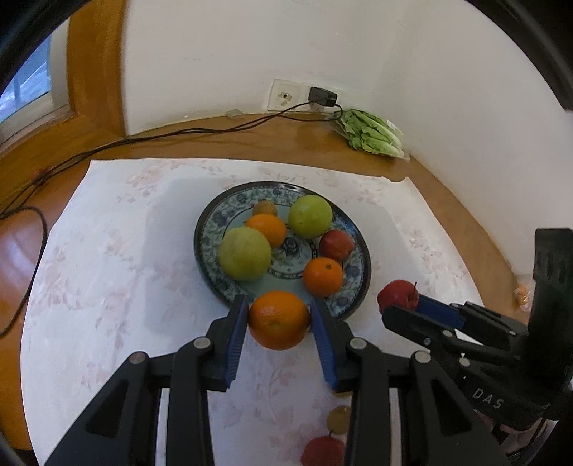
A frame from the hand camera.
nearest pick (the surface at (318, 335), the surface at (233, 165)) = the surface at (318, 335)
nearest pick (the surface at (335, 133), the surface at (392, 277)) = the surface at (392, 277)
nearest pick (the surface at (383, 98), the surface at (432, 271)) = the surface at (432, 271)
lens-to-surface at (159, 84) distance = 27.7 centimeters
